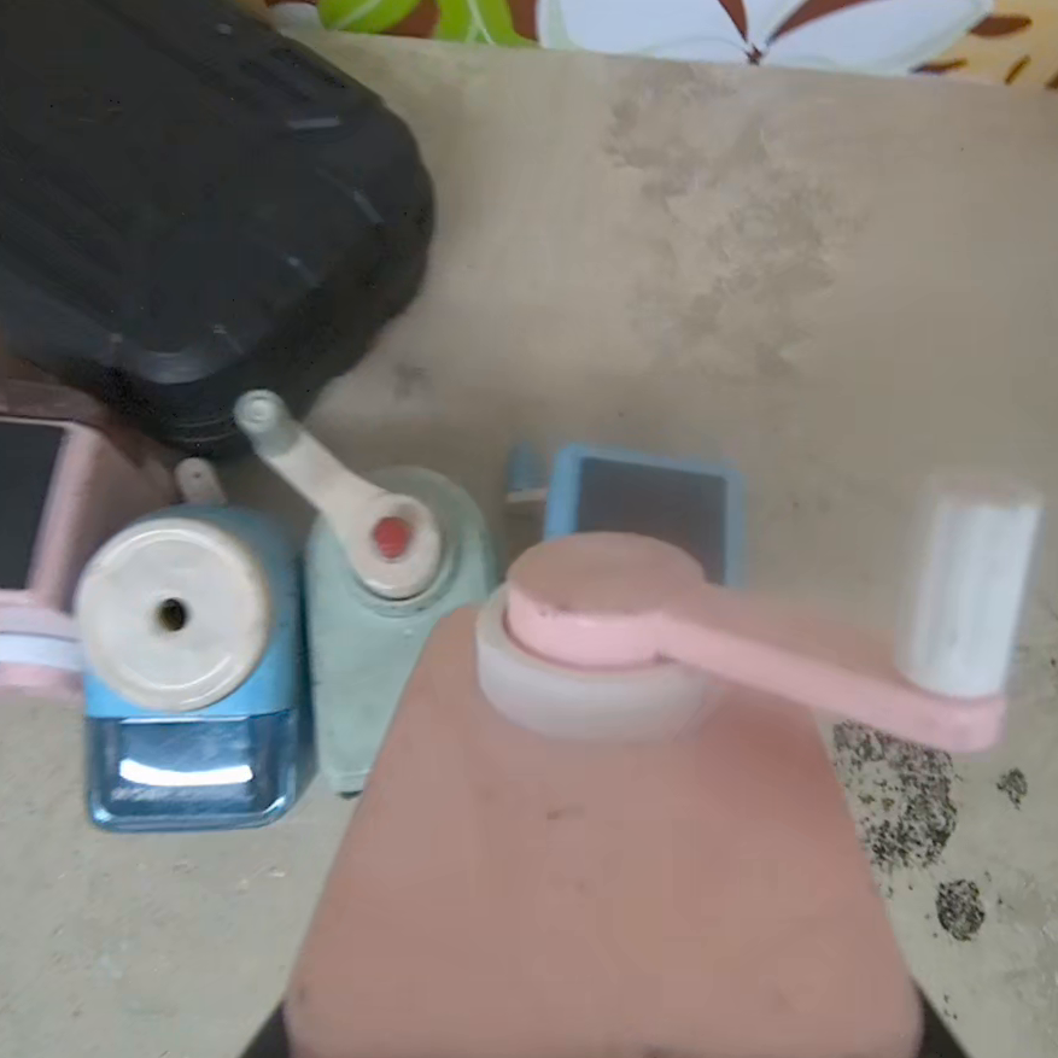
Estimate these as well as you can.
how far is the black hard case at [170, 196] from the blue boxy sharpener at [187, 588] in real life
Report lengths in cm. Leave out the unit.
13.2
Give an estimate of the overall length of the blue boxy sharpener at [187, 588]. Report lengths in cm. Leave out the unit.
8.3
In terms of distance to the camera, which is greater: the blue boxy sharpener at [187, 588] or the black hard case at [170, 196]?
black hard case
